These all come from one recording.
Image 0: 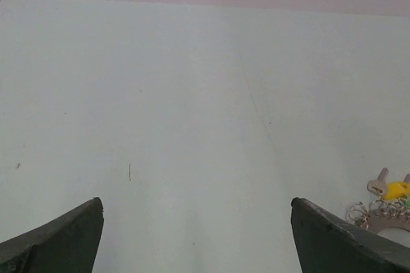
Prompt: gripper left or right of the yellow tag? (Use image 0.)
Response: left

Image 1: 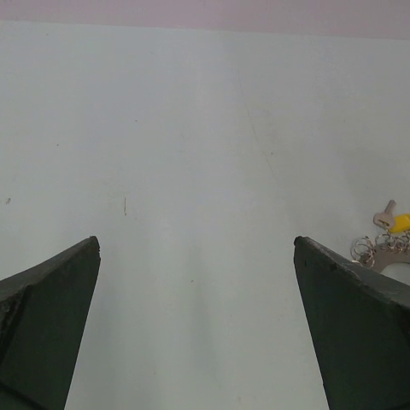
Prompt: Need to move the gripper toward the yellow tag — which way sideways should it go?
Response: right

